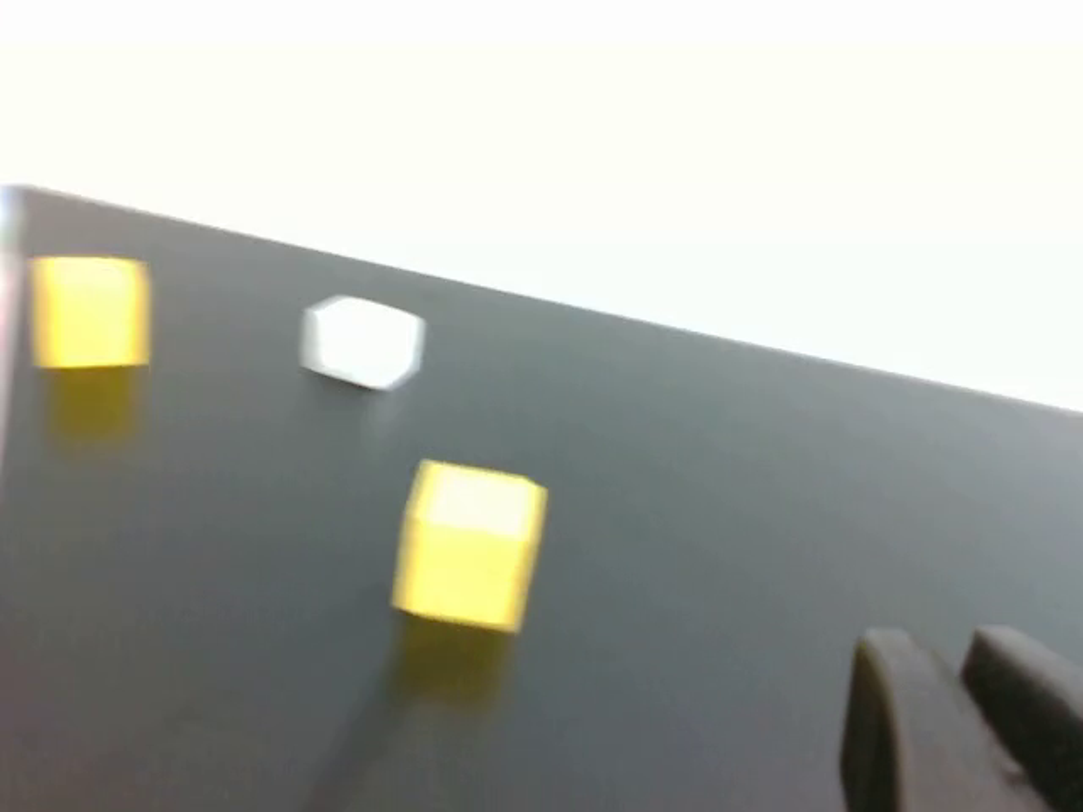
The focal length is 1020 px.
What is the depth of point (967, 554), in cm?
36.0
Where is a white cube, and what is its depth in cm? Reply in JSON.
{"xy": [362, 342], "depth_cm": 39.7}
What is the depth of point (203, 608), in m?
0.279
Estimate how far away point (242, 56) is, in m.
0.534
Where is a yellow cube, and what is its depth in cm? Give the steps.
Location: (471, 525)
Edge pixels: (455, 620), (482, 469)
Apparent size = sqrt((482 - 455)^2 + (620 - 469)^2) = 153 px
True size: about 4.4 cm
Distance from the camera = focal length * true size / apparent size = 1020 * 4.4 / 153 = 29.3 cm
